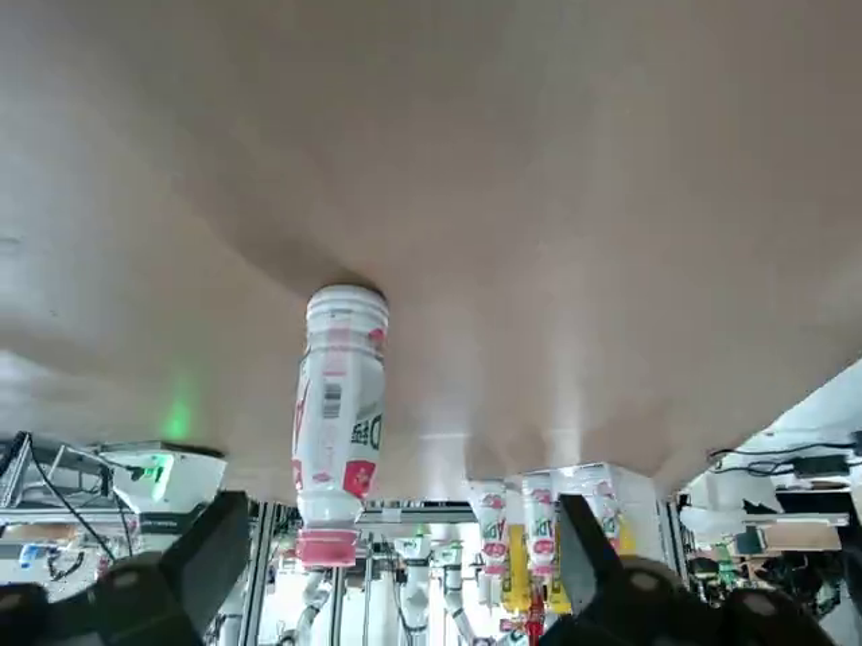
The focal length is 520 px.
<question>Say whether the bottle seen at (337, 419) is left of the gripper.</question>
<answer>Yes</answer>
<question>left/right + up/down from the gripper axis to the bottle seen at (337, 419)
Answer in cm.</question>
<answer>6.2 left; 3.7 down</answer>
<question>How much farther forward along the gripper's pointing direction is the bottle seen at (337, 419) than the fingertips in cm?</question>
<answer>20.2</answer>
